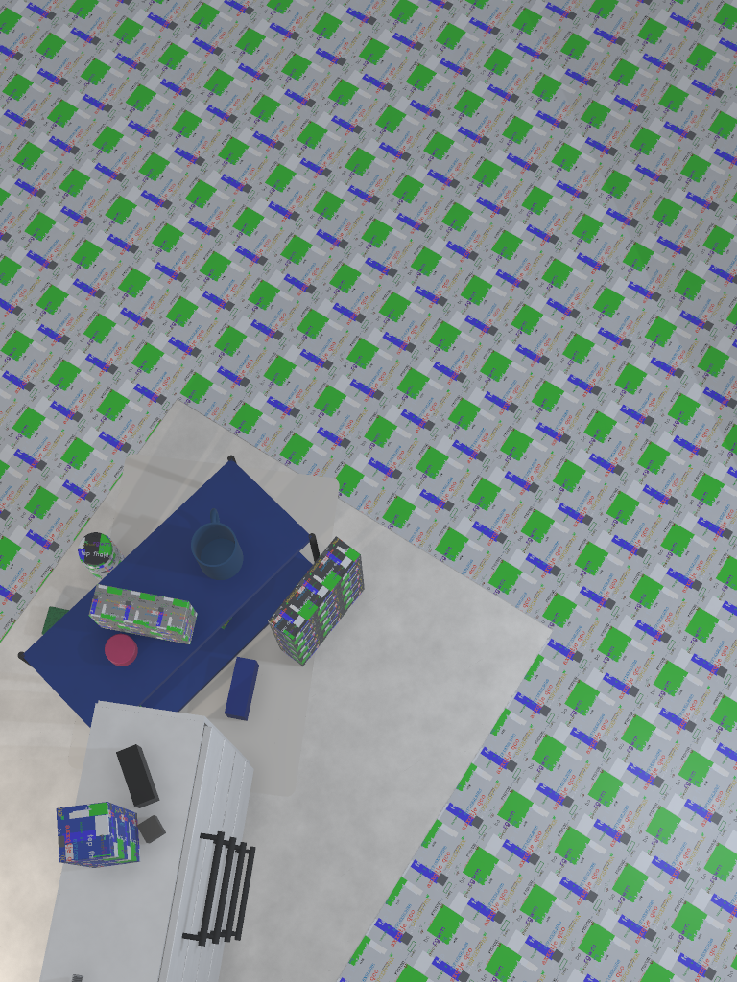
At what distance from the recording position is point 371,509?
11.953ft

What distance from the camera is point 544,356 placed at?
3756 mm

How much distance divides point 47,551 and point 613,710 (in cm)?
149.2

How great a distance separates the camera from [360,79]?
4.013 m

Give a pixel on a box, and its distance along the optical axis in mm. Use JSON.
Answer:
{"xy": [319, 601], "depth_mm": 2478}

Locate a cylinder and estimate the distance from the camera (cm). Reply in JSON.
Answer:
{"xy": [121, 649], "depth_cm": 242.7}

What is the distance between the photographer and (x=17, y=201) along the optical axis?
3.922 m

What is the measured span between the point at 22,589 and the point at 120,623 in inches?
51.28

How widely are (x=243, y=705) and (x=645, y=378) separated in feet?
5.298

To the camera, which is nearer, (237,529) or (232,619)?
(237,529)

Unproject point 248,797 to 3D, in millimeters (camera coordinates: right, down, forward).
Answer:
(-225, 572, 2628)

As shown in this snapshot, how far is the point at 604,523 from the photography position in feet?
11.876

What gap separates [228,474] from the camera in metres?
2.544

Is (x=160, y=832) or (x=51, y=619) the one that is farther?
(x=51, y=619)

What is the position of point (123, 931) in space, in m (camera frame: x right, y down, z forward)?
(-0.344, 0.619, 1.977)

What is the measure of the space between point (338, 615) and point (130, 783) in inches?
30.63

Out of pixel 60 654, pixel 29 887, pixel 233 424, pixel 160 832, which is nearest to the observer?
pixel 160 832

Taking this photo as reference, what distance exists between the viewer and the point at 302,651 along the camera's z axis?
261.6 cm

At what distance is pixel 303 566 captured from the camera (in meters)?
2.767
